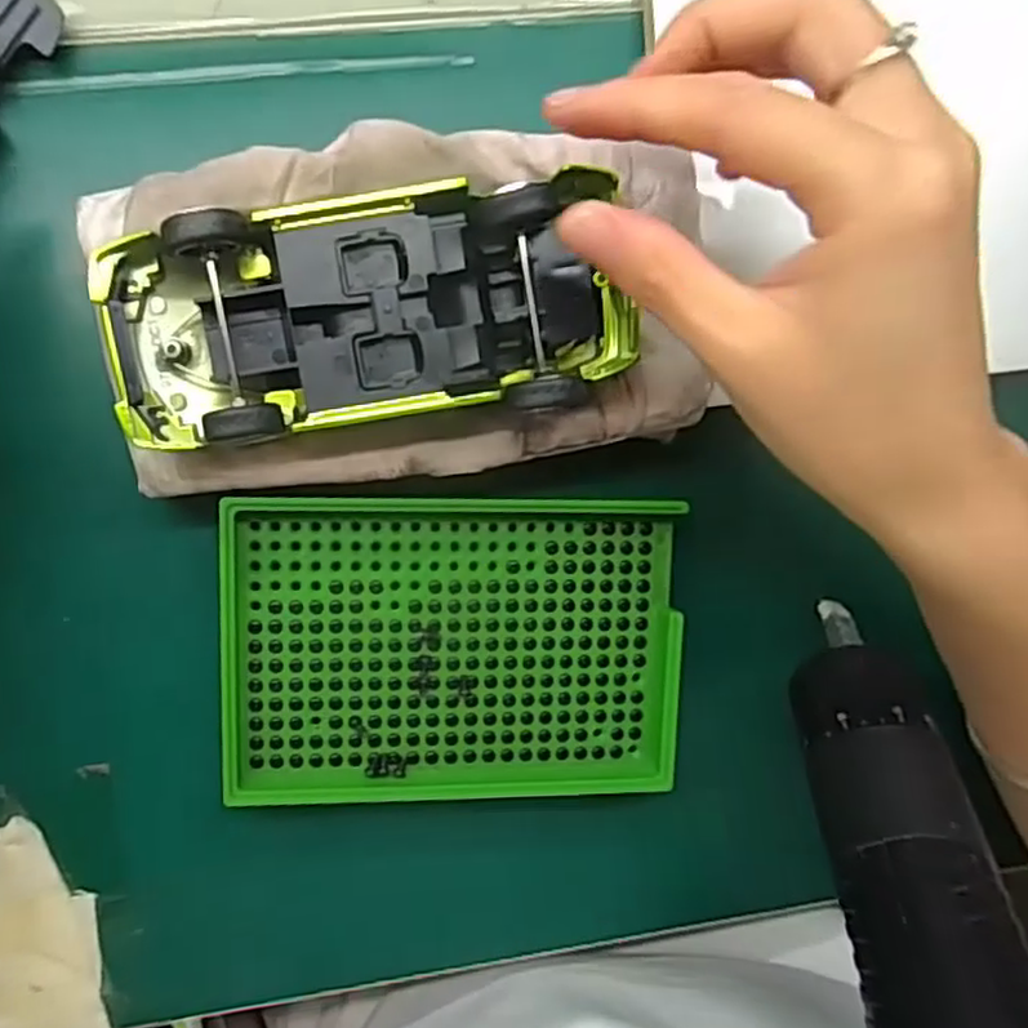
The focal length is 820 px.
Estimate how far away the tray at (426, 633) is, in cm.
25.3
